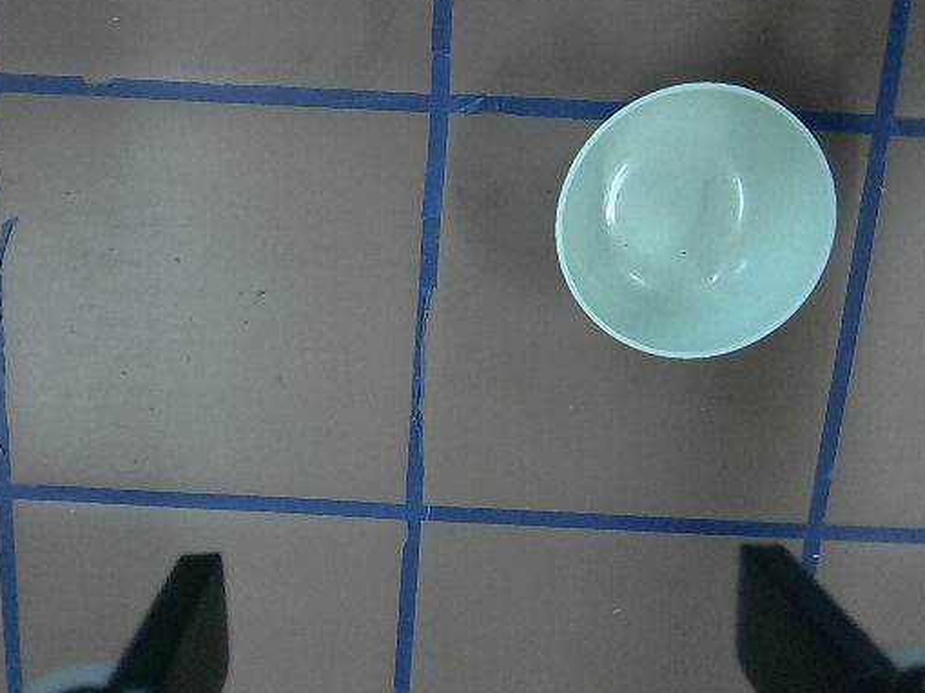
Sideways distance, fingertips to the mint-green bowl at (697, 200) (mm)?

right: 141 mm

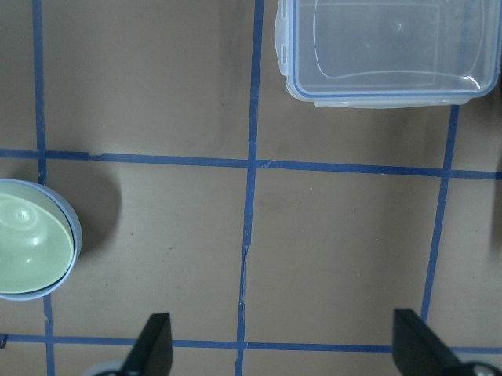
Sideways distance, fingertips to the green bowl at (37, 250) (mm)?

left: 265 mm

